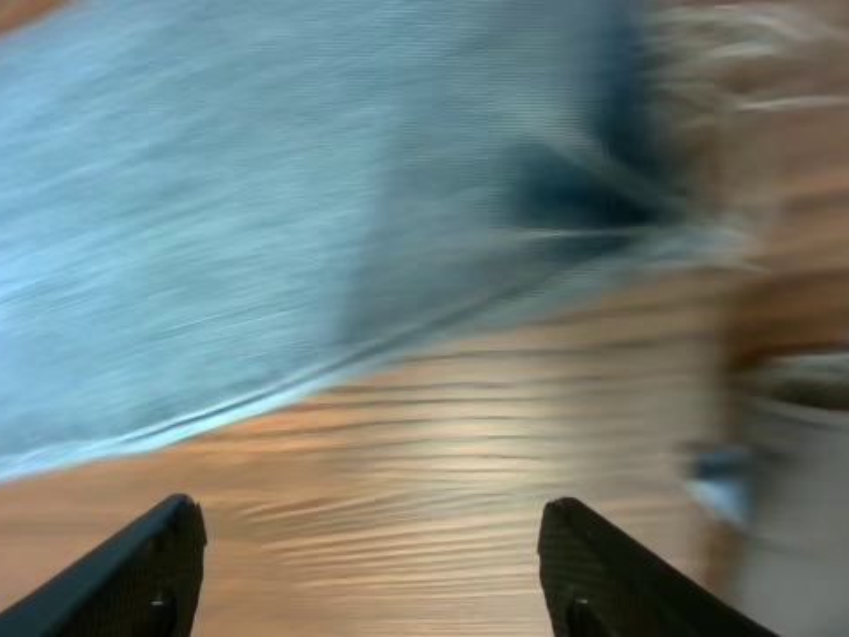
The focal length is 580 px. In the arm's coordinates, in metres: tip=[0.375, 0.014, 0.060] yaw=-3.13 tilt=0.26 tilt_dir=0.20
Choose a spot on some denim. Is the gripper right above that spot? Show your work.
Denim: at (191, 200)
Going straight down, the gripper lands at: (433, 335)
Gap right in the image ≈ -0.068 m
Gap up in the image ≈ 0.032 m
Image right, in the arm's axes = (cos(yaw), sin(yaw)) = (cos(-3.13), sin(-3.13)) = (-1.000, -0.012)
Image up, in the arm's axes = (-sin(yaw), cos(yaw)) = (0.012, -1.000)
Move = gap right * image right + gap up * image up = -0.068 * (-1.000, -0.012) + 0.032 * (0.012, -1.000) = (0.068, -0.031) m
New position = tip + move = (0.375, 0.014) + (0.068, -0.031) = (0.443, -0.017) m
Length of the move = sqrt(0.068^2 + (-0.031)^2) = 0.075 m
Lined up (within 0.02 m)? 0.075 >= 0.02, so no
